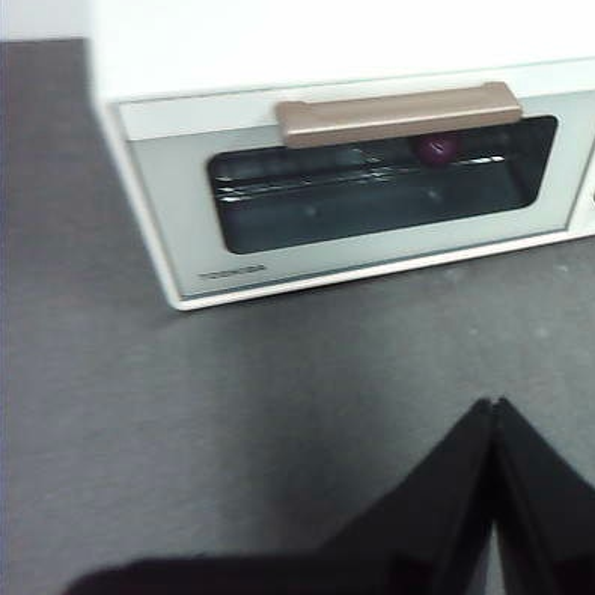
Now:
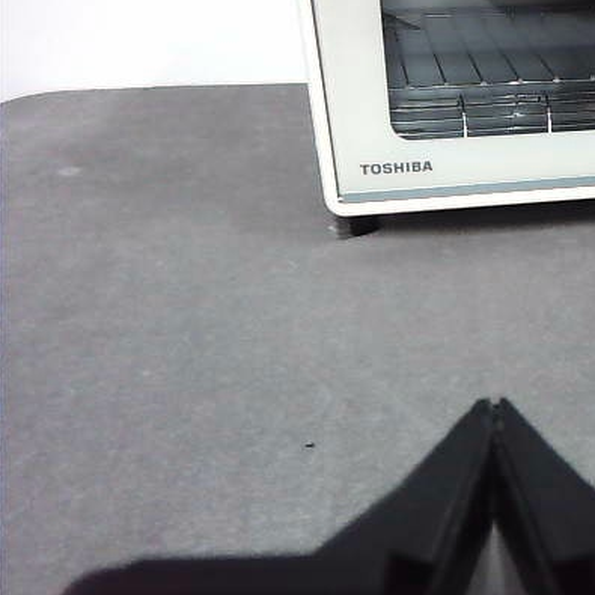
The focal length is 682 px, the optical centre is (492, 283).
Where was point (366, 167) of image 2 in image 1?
[205, 276]
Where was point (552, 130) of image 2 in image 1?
[368, 232]
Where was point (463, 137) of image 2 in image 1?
[291, 247]
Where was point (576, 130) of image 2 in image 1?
[388, 230]
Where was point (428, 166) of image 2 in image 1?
[261, 268]
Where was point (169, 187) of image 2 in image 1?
out of view
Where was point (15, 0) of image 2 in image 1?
out of view
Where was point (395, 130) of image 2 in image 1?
[229, 250]
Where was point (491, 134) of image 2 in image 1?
[316, 242]
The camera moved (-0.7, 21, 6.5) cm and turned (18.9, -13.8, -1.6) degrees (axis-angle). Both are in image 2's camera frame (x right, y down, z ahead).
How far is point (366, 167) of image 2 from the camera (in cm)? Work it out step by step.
Match in image 1: (205, 276)
Lens distortion: small
Corrected for the turn = (205, 276) rotated by (-18.9, 13.8, 1.6) degrees = (373, 496)
Shift in y = 496 − 167 = 329 px
Pixels from centre = 496 − 283 = 213 px
Depth = (focal length × move down − pixels from centre × move ahead) ÷ shift = (682 × 21 − 213 × 6.5) ÷ 329 = (14322 − 1384.5) ÷ 329 = 12937.5 ÷ 329 = 39.3 cm
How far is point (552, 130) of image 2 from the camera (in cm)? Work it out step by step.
Match in image 1: (368, 232)
Lens distortion: small
Corrected for the turn = (368, 232) rotated by (-18.9, 13.8, 1.6) degrees = (532, 460)
Shift in y = 460 − 130 = 330 px
Pixels from centre = 460 − 283 = 177 px
Depth = (focal length × move down − pixels from centre × move ahead) ÷ shift = (682 × 21 − 177 × 6.5) ÷ 330 = (14322 − 1150.5) ÷ 330 = 13171.5 ÷ 330 = 39.9 cm
